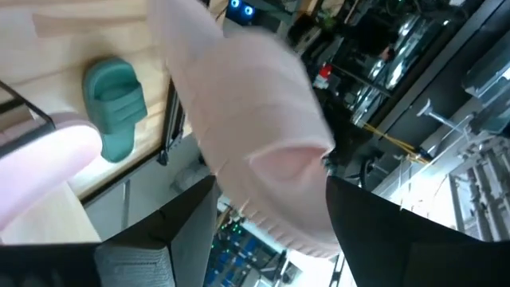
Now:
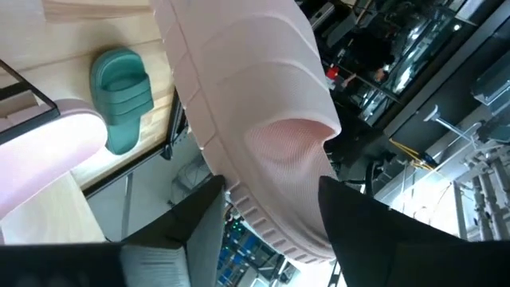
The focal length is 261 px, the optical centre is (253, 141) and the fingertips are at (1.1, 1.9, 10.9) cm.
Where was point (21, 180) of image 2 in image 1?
[20, 192]
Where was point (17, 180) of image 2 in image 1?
[16, 192]
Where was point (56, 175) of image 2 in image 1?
[52, 186]
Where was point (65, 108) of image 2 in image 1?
[60, 121]
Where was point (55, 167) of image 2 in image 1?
[51, 178]
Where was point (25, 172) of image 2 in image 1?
[23, 184]
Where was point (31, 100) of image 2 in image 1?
[26, 114]
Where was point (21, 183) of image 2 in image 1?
[20, 195]
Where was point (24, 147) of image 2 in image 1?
[22, 160]
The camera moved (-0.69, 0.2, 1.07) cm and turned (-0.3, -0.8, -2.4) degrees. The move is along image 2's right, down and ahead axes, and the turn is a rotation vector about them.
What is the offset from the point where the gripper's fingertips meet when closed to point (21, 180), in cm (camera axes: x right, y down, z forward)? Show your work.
Match in image 1: (20, 192)
Lens distortion: small
With the camera's turn undone = (20, 192) rotated by (0.3, 0.8, 2.4) degrees = (25, 180)
Parallax in x = 25 - 21 = 4 px, too small to triangulate
Depth ≈ 24.0 cm
Right of the camera ≈ -21.6 cm
Down from the camera ≈ 3.6 cm
From the fingertips = (right, down, depth) - fingertips = (-21.6, 3.6, 24.0) - (1.1, 1.9, 10.9) = (-22.7, 1.7, 13.1) cm
Between the fingers? no
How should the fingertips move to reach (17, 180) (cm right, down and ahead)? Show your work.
Match in image 1: (16, 192)
Lens distortion: small
With the camera's turn undone = (16, 192) rotated by (0.3, 0.8, 2.4) degrees = (21, 180)
Parallax in x = 21 - 17 = 4 px, too small to triangulate
Depth ≈ 23.7 cm
Right of the camera ≈ -21.7 cm
Down from the camera ≈ 3.6 cm
From the fingertips = (right, down, depth) - fingertips = (-21.7, 3.6, 23.7) - (1.1, 1.9, 10.9) = (-22.8, 1.7, 12.8) cm
Between the fingers? no
